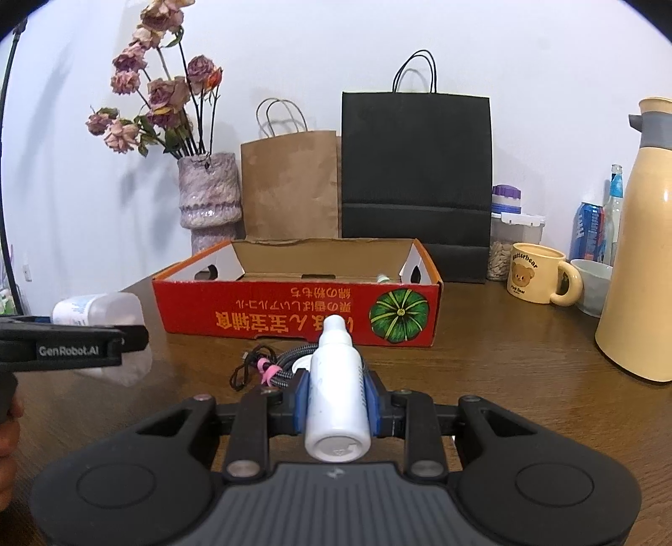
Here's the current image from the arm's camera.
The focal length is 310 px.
- What distance separates point column 433, row 363 from the camera?
- That's 291 mm.
- Could you estimate how far the white spray bottle is from the camera? If something is missing from the image, reply "absent".
- Approximately 116 mm.
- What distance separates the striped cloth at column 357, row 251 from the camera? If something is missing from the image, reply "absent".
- absent
- Are the camera and the mug separated by more than 300 mm? (Y/N)
If something is missing from the image, reply "absent".
- Y
- Please report the distance between the lens and the table at column 504, row 357. If something is missing from the image, reply "absent".
- Estimated at 290 mm.
- Where in the image do you see the red cardboard box, and how far from the camera (in mm)? If something is missing from the image, reply "absent".
- column 294, row 313, 319 mm
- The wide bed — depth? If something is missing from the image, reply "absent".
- absent
- I wonder if point column 254, row 310 is further away from the camera than point column 455, row 506. (Y/N)
- Y
